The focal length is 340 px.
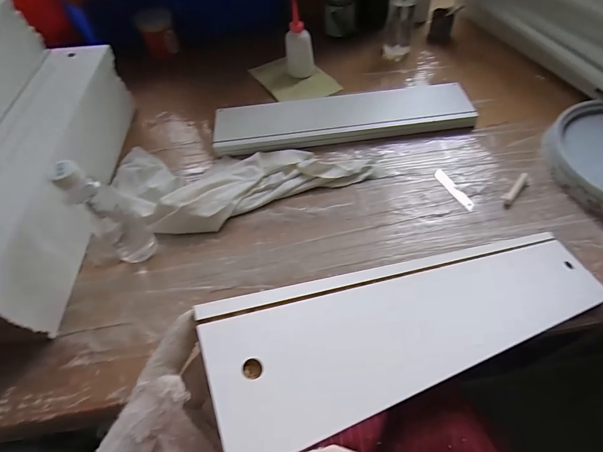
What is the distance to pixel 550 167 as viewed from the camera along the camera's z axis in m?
0.591

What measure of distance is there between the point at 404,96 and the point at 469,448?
24.95 inches

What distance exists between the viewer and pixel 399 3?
783 mm

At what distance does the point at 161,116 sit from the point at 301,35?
0.362 m

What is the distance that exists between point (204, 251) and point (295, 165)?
220mm

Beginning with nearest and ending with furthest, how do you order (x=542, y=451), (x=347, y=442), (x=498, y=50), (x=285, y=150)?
(x=347, y=442) → (x=285, y=150) → (x=498, y=50) → (x=542, y=451)

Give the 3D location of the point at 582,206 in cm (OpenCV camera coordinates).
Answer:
(48.4, -3.4, 53.7)

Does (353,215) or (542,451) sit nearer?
(353,215)

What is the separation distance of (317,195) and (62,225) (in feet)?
1.259

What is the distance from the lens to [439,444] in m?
0.407

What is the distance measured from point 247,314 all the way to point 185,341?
4.9 cm

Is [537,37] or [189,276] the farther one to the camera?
[537,37]

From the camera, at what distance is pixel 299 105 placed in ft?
2.390

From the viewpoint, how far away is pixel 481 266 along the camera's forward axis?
16.07 inches

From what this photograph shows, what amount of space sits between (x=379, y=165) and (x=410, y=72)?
0.350 m

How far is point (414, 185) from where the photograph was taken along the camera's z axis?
59.5cm

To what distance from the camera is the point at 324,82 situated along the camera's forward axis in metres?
0.809

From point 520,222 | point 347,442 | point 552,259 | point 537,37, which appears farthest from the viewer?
point 537,37

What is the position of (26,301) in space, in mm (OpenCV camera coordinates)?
(-334, 92, 452)

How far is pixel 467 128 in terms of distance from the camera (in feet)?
2.238

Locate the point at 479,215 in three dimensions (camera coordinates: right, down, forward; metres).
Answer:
(0.302, -0.018, 0.544)

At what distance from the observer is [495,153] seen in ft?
2.046

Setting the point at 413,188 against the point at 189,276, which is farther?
the point at 413,188
